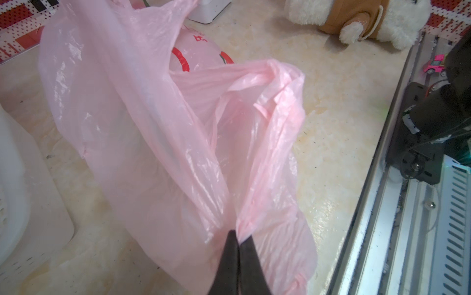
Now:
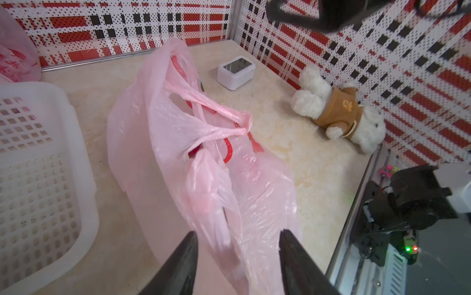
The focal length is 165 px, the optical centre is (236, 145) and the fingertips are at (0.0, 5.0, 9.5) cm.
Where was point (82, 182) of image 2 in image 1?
[5, 166]
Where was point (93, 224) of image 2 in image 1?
[20, 207]
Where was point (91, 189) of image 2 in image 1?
[16, 170]
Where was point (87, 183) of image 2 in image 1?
[11, 165]
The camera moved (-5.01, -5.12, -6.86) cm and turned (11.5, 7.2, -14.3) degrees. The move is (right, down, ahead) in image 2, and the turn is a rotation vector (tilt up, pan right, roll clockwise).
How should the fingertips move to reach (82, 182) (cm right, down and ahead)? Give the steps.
In image 1: (5, 166)
Lens distortion: small
With the camera's turn undone = (5, 166) rotated by (-11.5, -7.2, 14.3) degrees = (-75, 133)
Disparity in x = -75 - 82 = -157 px
Pixels from centre = -75 - 236 = -311 px
Depth = (focal length · move right - pixels from centre · move ahead) / disparity = (165 · (-5.01) - (-311) · (-6.86)) / (-157) = (-826.65 - 2133.46) / (-157) = -2960.11 / (-157) = 18.9 cm
Right of the camera ≈ -17.7 cm
Down from the camera ≈ 3.9 cm
From the fingertips = (right, down, depth) - fingertips = (-17.7, 3.9, 18.9) - (0.0, 5.0, 9.5) = (-17.7, -1.1, 9.4) cm
Would closing now pinch that exact spot? no
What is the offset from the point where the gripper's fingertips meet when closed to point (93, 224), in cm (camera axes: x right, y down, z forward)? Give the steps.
In image 1: (20, 207)
Lens distortion: small
With the camera's turn undone = (20, 207) rotated by (-11.5, -7.2, 14.3) degrees = (-87, 188)
Disparity in x = -87 - 93 = -180 px
Pixels from centre = -87 - 236 = -323 px
Depth = (focal length · move right - pixels from centre · move ahead) / disparity = (165 · (-5.01) - (-323) · (-6.86)) / (-180) = (-826.65 - 2215.78) / (-180) = -3042.43 / (-180) = 16.9 cm
Right of the camera ≈ -14.8 cm
Down from the camera ≈ 7.5 cm
From the fingertips = (right, down, depth) - fingertips = (-14.8, 7.5, 16.9) - (0.0, 5.0, 9.5) = (-14.8, 2.5, 7.4) cm
Would closing now pinch that exact spot? no
